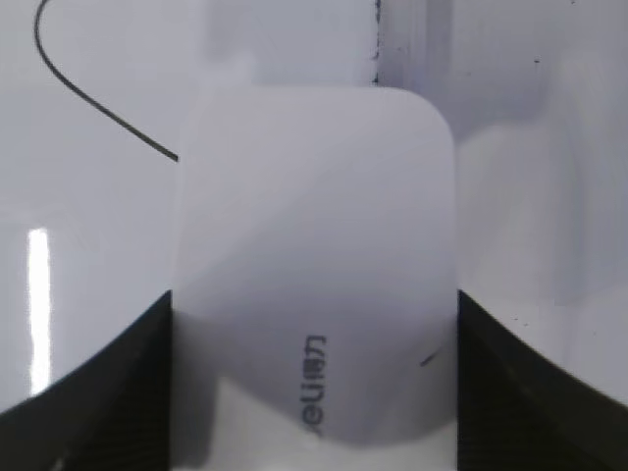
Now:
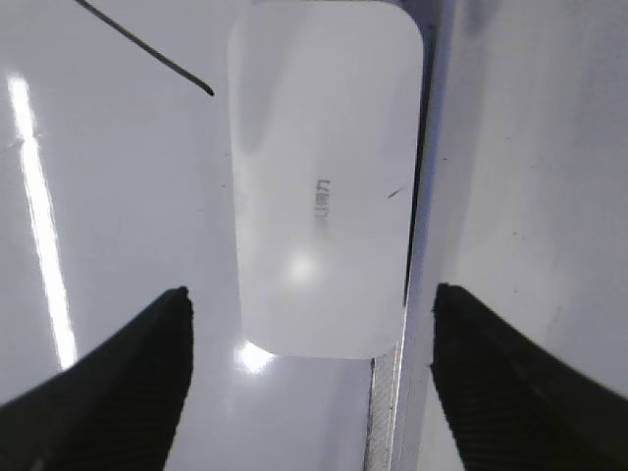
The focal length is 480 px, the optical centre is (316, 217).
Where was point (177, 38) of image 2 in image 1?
[165, 125]
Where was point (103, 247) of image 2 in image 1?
[72, 344]
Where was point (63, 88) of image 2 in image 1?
[51, 175]
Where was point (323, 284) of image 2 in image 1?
hidden
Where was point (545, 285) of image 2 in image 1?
hidden
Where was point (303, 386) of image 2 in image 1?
out of view
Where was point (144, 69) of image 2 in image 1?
[132, 154]
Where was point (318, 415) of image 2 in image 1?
out of view
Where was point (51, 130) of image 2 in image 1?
[34, 217]
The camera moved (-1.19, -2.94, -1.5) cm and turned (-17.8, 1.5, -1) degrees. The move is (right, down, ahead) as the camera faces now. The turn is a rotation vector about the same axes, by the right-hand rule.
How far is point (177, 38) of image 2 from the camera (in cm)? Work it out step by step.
Match in image 1: (165, 125)
Lens distortion: small
With the camera's turn undone = (165, 125) rotated by (17.8, -1.5, 1) degrees = (135, -50)
Disparity in y = -50 - 38 = -88 px
Pixels from centre = -50 - 217 = -267 px
Depth = (focal length * move down - pixels from centre * move ahead) / disparity = (480 * (-2.94) - (-267) * (-1.5)) / (-88) = (-1411.2 - 400.5) / (-88) = -1811.7 / (-88) = 20.6 cm
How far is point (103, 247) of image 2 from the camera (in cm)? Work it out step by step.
Match in image 1: (72, 344)
Lens distortion: small
With the camera's turn undone = (72, 344) rotated by (17.8, -1.5, 1) degrees = (63, 188)
Disparity in y = 188 - 247 = -59 px
Pixels from centre = 188 - 217 = -29 px
Depth = (focal length * move down - pixels from centre * move ahead) / disparity = (480 * (-2.94) - (-29) * (-1.5)) / (-59) = (-1411.2 - 43.5) / (-59) = -1454.7 / (-59) = 24.7 cm
